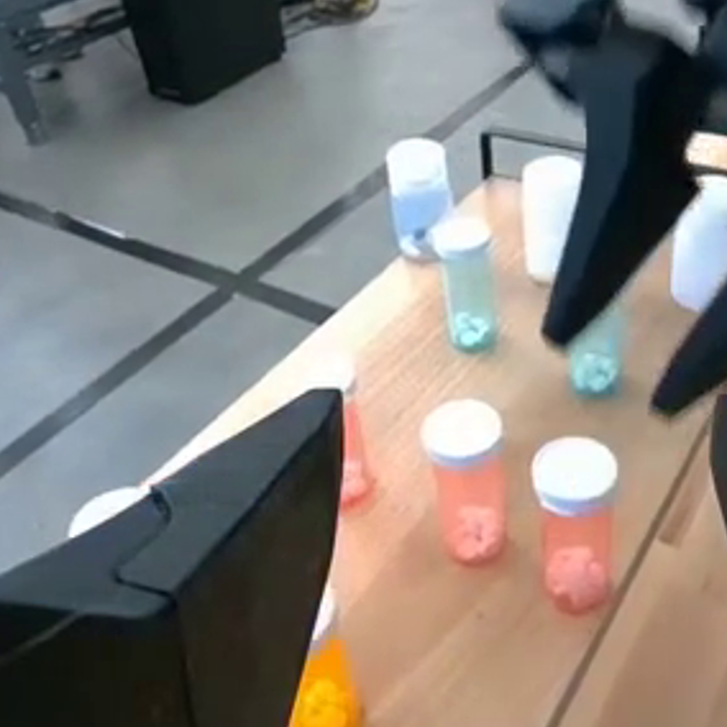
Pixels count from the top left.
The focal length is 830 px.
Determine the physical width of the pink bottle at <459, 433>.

about 2.3 cm

